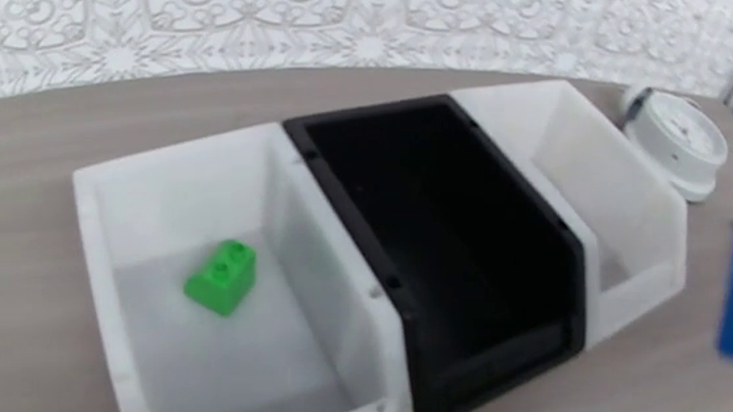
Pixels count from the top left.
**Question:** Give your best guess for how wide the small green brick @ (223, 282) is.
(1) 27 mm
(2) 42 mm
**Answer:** 2

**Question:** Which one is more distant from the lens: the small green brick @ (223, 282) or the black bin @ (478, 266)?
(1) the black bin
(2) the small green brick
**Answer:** 1

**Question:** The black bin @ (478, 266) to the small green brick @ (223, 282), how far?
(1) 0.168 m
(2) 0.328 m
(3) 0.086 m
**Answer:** 1

